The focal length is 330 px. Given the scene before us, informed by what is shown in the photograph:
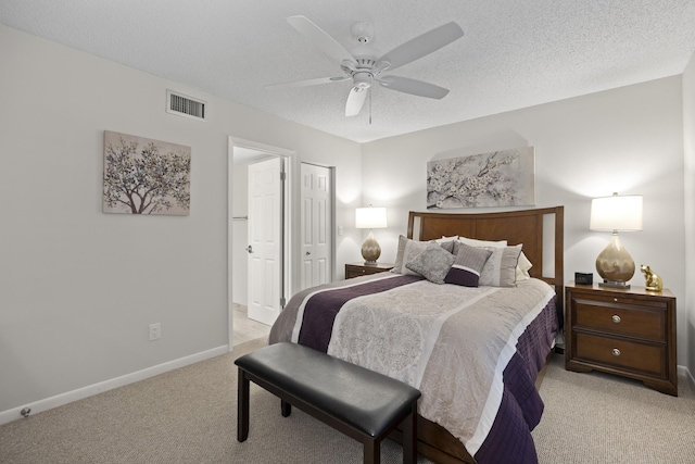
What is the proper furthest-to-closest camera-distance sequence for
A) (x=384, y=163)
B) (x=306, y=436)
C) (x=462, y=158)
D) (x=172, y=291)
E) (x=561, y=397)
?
(x=384, y=163), (x=462, y=158), (x=172, y=291), (x=561, y=397), (x=306, y=436)

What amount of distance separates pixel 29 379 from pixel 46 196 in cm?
124

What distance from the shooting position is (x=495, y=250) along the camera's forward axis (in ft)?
9.94

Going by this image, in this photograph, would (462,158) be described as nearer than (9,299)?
No

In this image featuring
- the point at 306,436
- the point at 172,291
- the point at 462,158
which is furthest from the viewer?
the point at 462,158

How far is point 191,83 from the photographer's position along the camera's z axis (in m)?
2.91

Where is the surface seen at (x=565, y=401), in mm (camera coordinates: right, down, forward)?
(1560, 1214, 2340)

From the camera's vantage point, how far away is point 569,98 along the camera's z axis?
325cm

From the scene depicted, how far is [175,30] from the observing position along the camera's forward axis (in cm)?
213

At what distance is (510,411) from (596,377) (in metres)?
1.85

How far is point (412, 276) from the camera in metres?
3.27

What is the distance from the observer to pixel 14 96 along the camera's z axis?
2.13 m

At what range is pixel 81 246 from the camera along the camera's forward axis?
7.89 ft

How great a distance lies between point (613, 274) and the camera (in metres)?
2.73

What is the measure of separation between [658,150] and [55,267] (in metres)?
4.88

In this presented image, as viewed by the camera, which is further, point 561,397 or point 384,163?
point 384,163

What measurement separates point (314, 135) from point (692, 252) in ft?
12.6

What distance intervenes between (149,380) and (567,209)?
4.14 m

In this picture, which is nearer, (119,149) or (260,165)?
(119,149)

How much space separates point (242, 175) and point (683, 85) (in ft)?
16.4

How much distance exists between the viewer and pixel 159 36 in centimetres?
220

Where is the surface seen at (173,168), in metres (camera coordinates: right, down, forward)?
(-1.53, -0.55, 2.88)

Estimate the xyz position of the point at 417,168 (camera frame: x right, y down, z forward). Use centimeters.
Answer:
(94, -85, 439)
